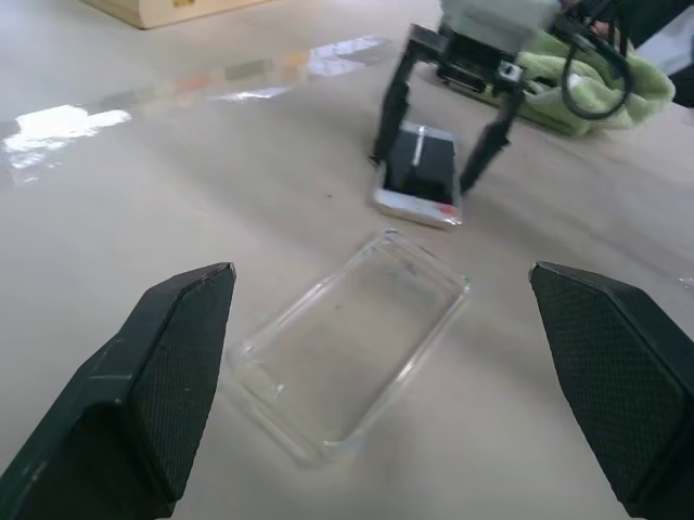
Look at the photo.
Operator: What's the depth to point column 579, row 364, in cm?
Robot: 8.0 centimetres
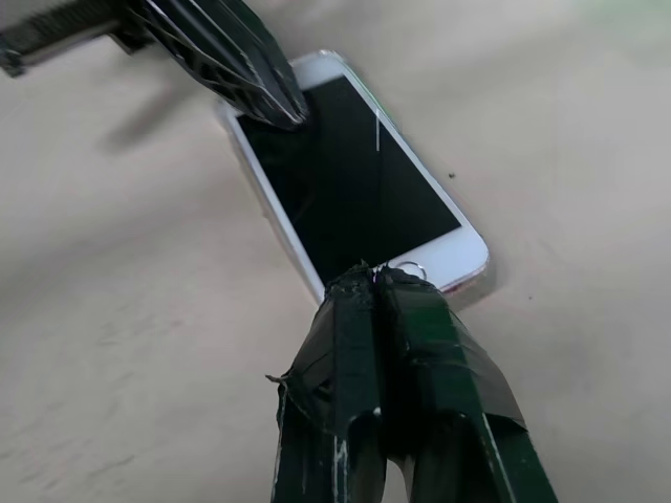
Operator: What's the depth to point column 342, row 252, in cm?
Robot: 14.0 centimetres
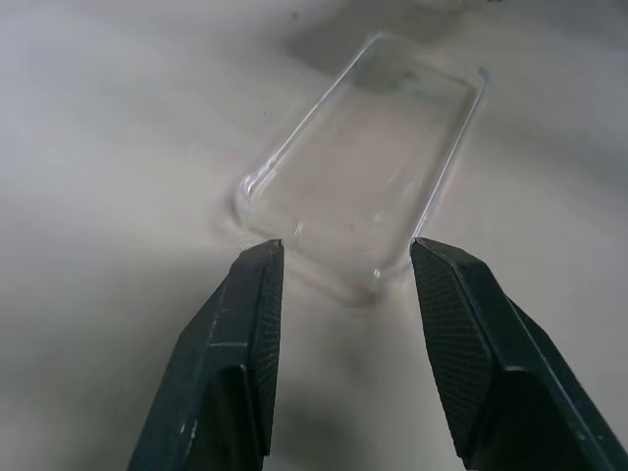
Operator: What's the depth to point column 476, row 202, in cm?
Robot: 13.5 centimetres
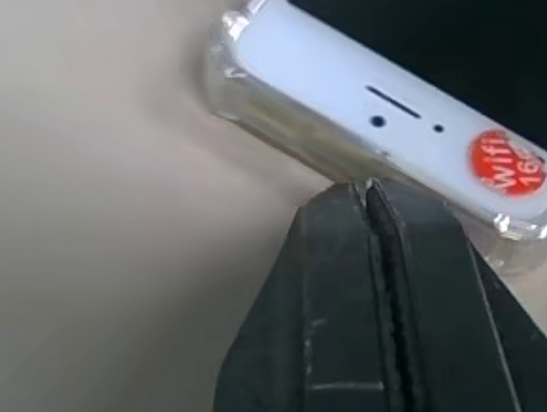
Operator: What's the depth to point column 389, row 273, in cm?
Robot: 7.0 centimetres
